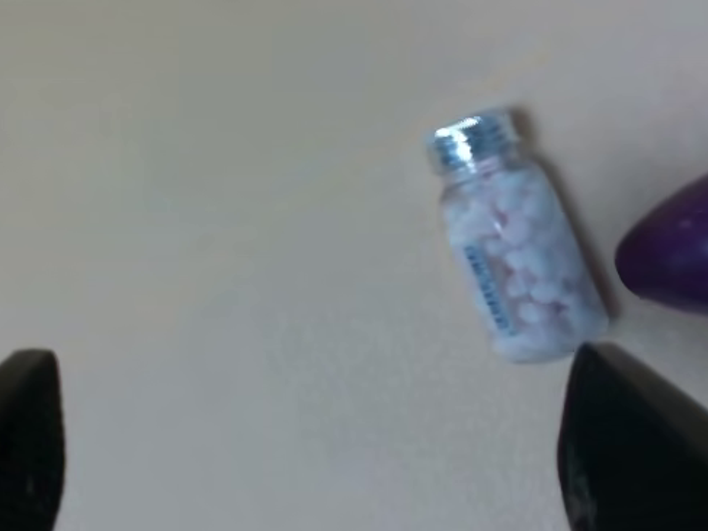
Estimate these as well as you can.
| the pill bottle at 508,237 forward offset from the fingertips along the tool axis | 16 centimetres |
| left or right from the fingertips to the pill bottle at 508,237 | right |
